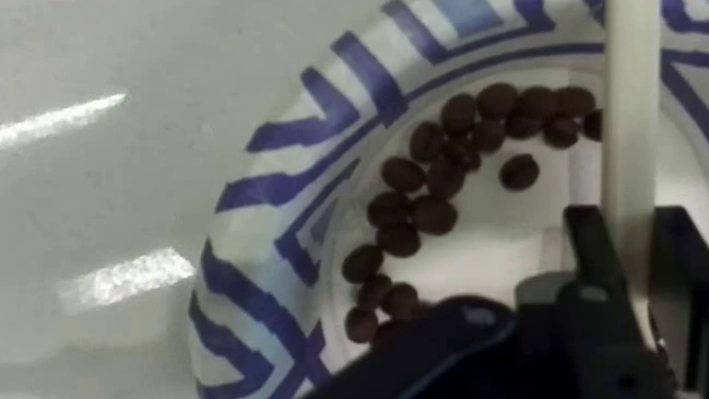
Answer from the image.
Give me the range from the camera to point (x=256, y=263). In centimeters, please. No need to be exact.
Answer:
Approx. 16 centimeters
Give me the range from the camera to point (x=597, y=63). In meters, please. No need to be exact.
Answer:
Approx. 0.17 meters
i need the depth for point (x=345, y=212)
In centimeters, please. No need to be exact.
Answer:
Approx. 18 centimeters
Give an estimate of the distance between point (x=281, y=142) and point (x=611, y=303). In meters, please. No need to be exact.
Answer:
Approx. 0.06 meters
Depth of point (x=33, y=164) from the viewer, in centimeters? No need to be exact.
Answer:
Approx. 17 centimeters
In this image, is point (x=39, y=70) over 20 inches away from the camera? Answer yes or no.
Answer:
No
